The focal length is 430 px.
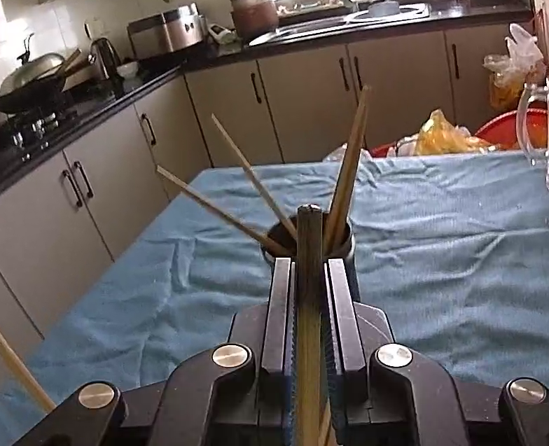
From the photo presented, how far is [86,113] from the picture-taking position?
1373 mm

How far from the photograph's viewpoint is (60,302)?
118.1 centimetres

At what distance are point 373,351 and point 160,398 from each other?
0.143 feet

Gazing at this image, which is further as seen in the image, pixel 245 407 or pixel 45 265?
pixel 45 265

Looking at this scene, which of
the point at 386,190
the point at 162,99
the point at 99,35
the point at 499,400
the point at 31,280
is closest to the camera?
the point at 499,400

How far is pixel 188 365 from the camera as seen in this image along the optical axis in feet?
0.263

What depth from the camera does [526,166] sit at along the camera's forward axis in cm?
55.1

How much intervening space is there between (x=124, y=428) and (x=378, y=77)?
1584mm

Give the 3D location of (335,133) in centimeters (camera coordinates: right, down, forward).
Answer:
(24.2, -35.7, 168.6)

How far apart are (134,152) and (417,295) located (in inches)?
51.43

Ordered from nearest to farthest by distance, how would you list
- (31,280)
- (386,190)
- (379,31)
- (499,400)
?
(499,400) < (386,190) < (31,280) < (379,31)

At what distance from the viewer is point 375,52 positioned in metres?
1.438

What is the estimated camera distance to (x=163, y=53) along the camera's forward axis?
1700 mm

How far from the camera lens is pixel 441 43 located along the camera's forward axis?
133.3 cm

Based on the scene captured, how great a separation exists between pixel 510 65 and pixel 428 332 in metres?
1.093

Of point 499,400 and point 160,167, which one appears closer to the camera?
point 499,400

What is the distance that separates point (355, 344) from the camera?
0.087 meters

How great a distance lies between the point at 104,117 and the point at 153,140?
270 millimetres

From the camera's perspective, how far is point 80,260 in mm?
1267

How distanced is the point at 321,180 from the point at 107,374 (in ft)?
1.398

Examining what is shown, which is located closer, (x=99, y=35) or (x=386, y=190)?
(x=386, y=190)

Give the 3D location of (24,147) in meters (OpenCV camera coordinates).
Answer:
(-0.795, -0.210, 1.185)

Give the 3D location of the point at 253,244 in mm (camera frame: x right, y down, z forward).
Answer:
(-28, 29, 566)
